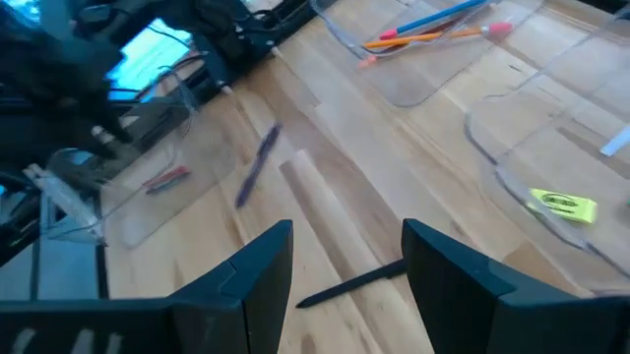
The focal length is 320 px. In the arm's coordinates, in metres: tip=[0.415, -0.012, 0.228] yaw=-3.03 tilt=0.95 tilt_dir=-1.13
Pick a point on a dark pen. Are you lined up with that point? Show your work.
Dark pen: at (349, 283)
Going straight down, the gripper lands at: (438, 310)
Error right in the image ≈ -0.084 m
Error up in the image ≈ 0.031 m
Image right, in the arm's axes = (cos(yaw), sin(yaw)) = (cos(-3.03), sin(-3.03)) = (-0.994, -0.111)
Image up, in the arm's axes = (-sin(yaw), cos(yaw)) = (0.111, -0.994)
Move = error right × image right + error up × image up = -0.084 × (-0.994, -0.111) + 0.031 × (0.111, -0.994) = (0.087, -0.021) m
Goal = tip + move = (0.415, -0.012) + (0.087, -0.021) = (0.502, -0.033) m
Length of the move = √(0.087² + (-0.021)²) = 0.089 m
Lined up (within 0.02 m)? 0.089 ≥ 0.02, so no
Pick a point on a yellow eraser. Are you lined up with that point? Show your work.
Yellow eraser: at (563, 206)
Going straight down, the gripper lands at: (438, 310)
Error right in the image ≈ 0.124 m
Error up in the image ≈ 0.082 m
Image right, in the arm's axes = (cos(yaw), sin(yaw)) = (cos(-3.03), sin(-3.03)) = (-0.994, -0.111)
Image up, in the arm's axes = (-sin(yaw), cos(yaw)) = (0.111, -0.994)
Move = error right × image right + error up × image up = 0.124 × (-0.994, -0.111) + 0.082 × (0.111, -0.994) = (-0.114, -0.095) m
Goal = tip + move = (0.415, -0.012) + (-0.114, -0.095) = (0.301, -0.107) m
Length of the move = √((-0.114)² + (-0.095)²) = 0.148 m
Lined up (within 0.02 m)? 0.148 ≥ 0.02, so no
